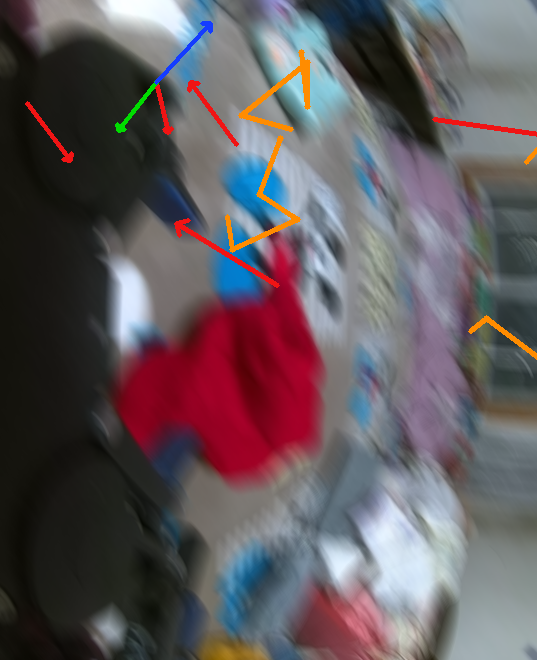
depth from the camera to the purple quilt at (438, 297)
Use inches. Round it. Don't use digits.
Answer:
fifty-two inches
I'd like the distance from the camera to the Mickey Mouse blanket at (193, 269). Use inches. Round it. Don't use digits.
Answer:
twelve inches
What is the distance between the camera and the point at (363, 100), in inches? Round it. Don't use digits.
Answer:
thirty inches
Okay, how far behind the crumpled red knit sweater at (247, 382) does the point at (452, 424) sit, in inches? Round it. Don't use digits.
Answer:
forty-three inches
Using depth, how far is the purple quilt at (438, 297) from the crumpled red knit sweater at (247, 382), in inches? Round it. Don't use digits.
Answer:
fifty-four inches
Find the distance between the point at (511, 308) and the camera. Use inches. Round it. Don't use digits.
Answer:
fifty-three inches
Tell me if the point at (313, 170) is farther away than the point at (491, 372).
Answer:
no
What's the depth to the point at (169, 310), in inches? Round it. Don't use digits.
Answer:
eleven inches
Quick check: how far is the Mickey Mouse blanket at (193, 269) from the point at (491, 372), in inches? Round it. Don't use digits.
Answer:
seventy-one inches
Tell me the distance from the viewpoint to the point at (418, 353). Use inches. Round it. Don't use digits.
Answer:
fifty-two inches
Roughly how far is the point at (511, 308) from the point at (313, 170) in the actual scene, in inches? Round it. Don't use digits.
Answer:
sixty-one inches
